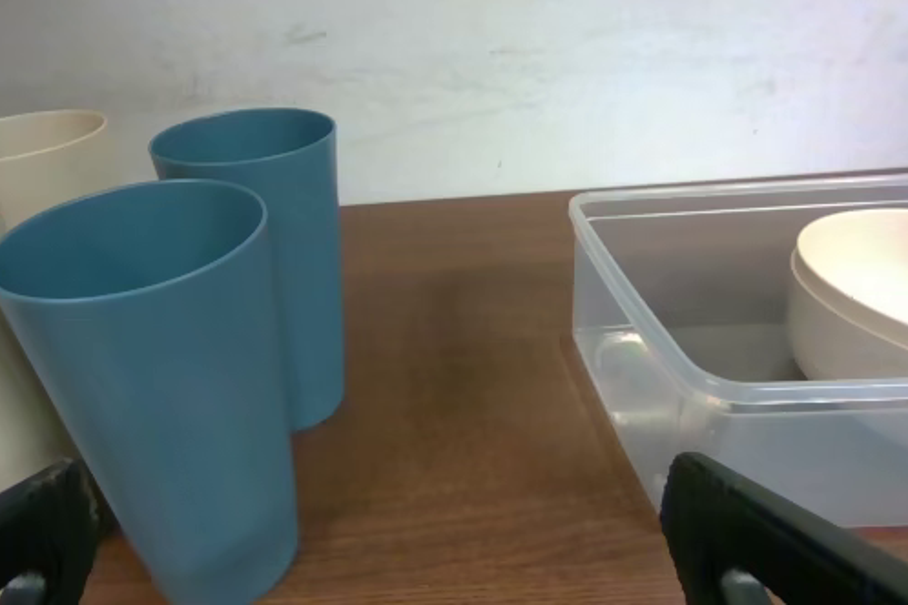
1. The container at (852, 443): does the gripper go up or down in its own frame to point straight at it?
Down
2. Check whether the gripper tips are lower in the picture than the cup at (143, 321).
Yes
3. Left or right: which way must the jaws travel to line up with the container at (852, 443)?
Right
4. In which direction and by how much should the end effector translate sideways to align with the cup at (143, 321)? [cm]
7.0 centimetres to the left
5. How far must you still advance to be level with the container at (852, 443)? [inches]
4.3 inches
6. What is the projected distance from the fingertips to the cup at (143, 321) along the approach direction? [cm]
7.7 centimetres
